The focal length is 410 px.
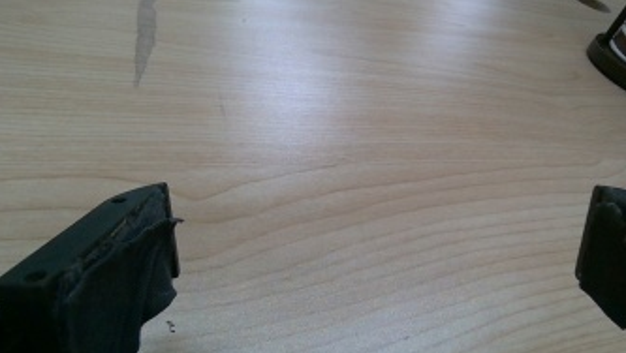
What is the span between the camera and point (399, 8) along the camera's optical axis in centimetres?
31.7

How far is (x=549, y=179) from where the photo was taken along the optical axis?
20.3cm

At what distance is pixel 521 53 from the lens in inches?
12.24

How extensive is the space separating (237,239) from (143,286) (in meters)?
0.066

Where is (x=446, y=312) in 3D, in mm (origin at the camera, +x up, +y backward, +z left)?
(-47, -137, -46)

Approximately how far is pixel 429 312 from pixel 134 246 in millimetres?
101

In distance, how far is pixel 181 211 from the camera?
147mm

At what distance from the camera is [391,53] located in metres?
0.262

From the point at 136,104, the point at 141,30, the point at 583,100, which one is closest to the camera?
the point at 136,104

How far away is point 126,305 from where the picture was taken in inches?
2.84

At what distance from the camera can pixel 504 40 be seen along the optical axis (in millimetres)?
321

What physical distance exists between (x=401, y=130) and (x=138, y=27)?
0.491 feet

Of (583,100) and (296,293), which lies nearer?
(296,293)

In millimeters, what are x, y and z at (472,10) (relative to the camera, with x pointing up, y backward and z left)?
(145, -352, -139)

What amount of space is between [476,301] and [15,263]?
149 millimetres

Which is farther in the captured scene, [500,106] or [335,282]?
[500,106]

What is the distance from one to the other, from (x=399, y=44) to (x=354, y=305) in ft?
0.651

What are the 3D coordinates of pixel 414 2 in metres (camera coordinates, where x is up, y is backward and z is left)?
(0.141, -0.332, -0.083)

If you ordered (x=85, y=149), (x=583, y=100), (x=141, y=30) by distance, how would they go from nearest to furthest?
(x=85, y=149) → (x=141, y=30) → (x=583, y=100)

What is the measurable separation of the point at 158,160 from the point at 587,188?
0.208 metres

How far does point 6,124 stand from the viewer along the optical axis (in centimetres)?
15.9

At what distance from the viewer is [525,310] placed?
14.4 cm

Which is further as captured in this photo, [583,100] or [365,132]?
[583,100]
